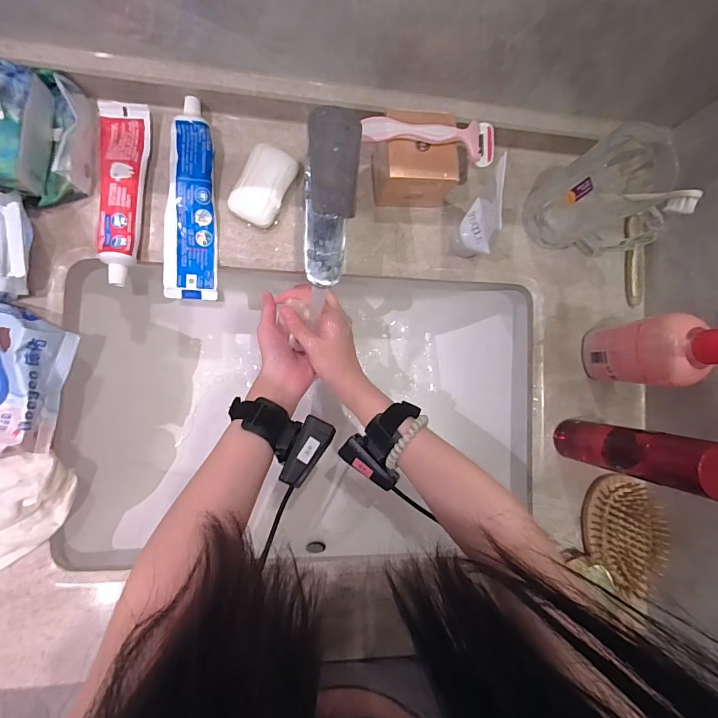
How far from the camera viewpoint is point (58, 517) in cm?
39.1

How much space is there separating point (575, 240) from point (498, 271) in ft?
0.313

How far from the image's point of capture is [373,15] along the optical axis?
33.3 centimetres

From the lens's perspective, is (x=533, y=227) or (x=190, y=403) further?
(x=190, y=403)

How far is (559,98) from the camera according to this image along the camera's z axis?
0.428 metres

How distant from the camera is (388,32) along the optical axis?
34.8 cm

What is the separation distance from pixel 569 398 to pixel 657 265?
0.196 metres

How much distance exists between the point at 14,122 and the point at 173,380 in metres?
0.317

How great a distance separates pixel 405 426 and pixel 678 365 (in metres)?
0.254

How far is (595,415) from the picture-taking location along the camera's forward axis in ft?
1.588

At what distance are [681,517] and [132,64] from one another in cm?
71.7

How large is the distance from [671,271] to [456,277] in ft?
0.797

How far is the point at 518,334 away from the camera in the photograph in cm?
53.2

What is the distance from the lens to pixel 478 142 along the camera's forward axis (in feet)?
1.318

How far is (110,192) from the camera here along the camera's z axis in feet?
1.286

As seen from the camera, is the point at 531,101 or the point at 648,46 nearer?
the point at 648,46

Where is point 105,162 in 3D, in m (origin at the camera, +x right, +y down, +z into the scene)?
(-0.249, -0.192, 0.397)

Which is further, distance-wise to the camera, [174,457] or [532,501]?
[174,457]

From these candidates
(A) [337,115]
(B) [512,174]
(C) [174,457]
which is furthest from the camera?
(C) [174,457]

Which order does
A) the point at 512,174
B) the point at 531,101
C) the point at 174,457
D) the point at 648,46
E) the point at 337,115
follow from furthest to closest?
the point at 174,457
the point at 512,174
the point at 531,101
the point at 648,46
the point at 337,115

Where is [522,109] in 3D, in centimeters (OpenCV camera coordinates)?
(17.7, -27.0, 43.8)

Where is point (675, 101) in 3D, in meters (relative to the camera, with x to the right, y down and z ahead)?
(0.338, -0.275, 0.433)

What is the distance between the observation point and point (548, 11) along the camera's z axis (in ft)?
1.074
